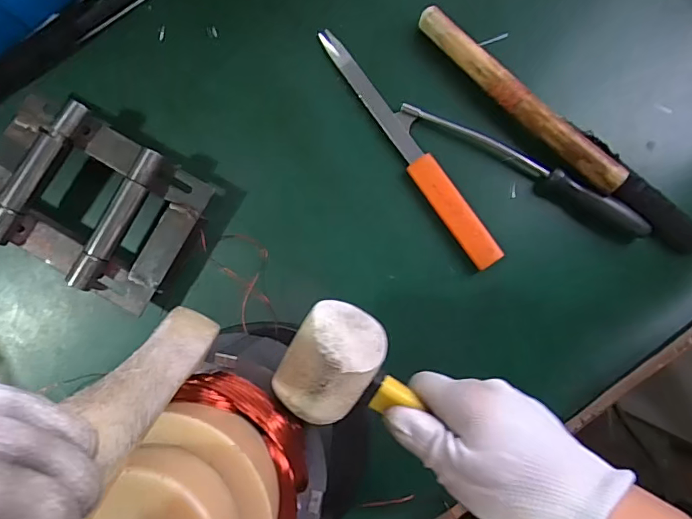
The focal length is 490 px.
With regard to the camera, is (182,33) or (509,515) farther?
(182,33)

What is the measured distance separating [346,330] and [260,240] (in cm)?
22.5

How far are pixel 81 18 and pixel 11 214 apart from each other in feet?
0.67

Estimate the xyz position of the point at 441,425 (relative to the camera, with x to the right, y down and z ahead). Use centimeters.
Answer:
(5.2, 9.1, 26.6)

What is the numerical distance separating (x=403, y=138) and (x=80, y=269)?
0.31 meters

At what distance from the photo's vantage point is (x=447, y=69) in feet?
1.58

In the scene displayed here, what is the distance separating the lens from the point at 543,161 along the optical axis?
0.45m

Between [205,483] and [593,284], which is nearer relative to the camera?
[205,483]

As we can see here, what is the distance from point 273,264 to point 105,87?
0.24 m

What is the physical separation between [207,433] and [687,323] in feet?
1.44

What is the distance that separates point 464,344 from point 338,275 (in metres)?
0.14

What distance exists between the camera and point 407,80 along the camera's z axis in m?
0.49

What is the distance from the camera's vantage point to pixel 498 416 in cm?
25.5

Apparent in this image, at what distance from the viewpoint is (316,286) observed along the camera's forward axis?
0.47 m

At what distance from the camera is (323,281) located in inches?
18.28

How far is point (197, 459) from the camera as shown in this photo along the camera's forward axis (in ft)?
0.78

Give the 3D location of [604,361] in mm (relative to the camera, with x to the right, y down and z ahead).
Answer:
(236, 93, 447)

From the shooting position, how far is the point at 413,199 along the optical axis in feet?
1.50

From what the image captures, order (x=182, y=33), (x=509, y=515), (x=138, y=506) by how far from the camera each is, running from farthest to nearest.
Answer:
(x=182, y=33), (x=509, y=515), (x=138, y=506)

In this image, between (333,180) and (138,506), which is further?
(333,180)

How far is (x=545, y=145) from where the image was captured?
0.45 metres

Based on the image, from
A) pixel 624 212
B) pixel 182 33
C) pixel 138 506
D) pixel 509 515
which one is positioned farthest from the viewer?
pixel 182 33

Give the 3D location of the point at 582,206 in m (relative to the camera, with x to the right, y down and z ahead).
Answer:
(0.215, -0.048, 0.445)
